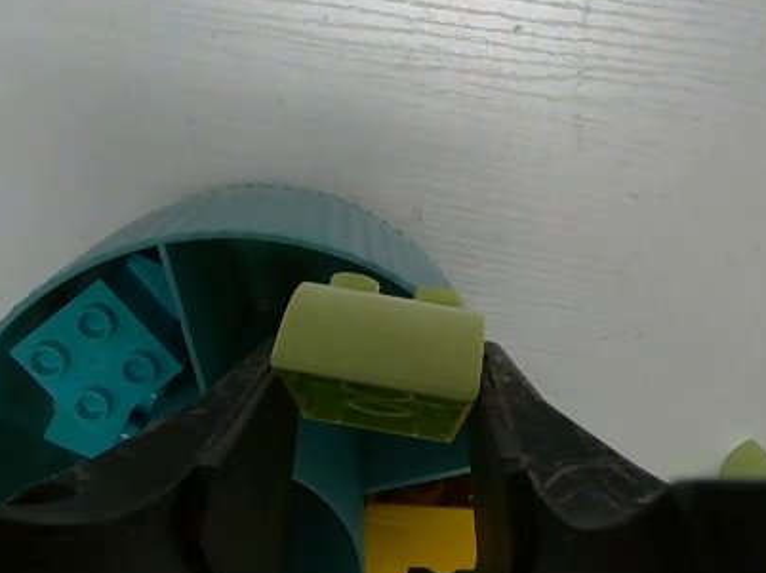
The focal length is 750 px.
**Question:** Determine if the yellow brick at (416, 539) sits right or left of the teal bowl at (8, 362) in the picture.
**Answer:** right

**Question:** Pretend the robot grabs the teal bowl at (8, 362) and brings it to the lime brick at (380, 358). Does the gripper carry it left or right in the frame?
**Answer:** right

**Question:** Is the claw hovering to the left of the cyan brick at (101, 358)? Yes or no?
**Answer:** No.

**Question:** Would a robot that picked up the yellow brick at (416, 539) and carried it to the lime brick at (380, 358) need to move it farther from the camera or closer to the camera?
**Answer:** closer

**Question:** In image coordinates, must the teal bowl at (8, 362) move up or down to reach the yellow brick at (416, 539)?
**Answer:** down

